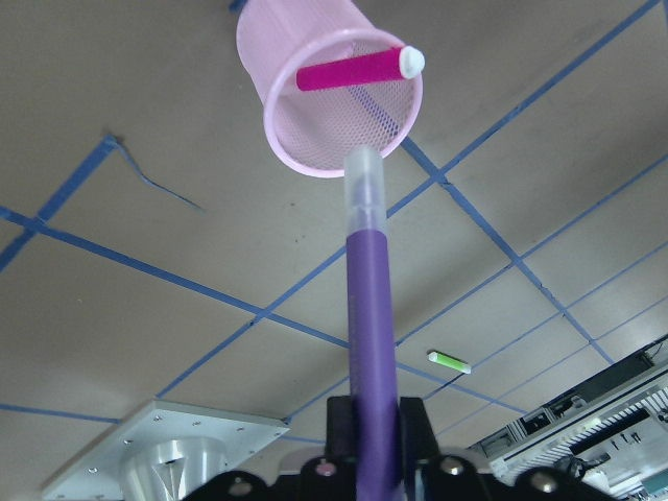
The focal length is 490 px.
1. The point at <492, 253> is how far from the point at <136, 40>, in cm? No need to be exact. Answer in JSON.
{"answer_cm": 47}
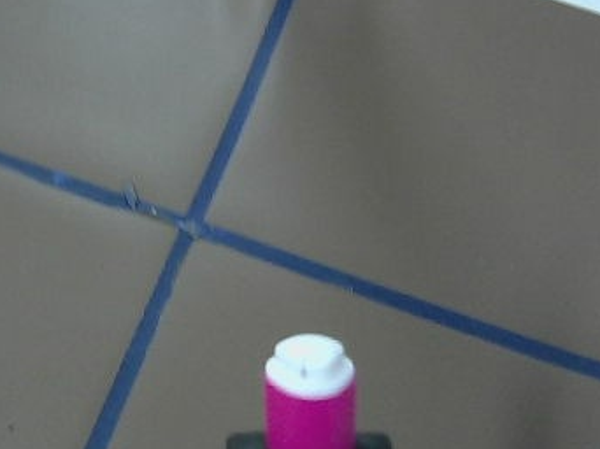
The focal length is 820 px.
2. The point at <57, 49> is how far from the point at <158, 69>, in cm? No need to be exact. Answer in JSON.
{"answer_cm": 6}
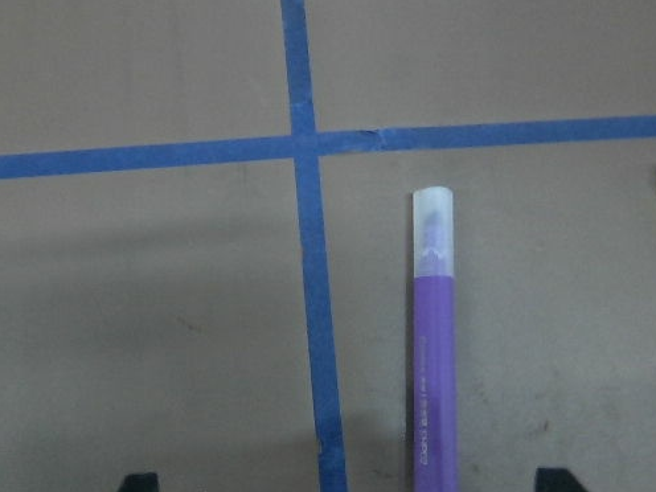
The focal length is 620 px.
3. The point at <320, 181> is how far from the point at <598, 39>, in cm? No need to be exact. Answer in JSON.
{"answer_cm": 13}
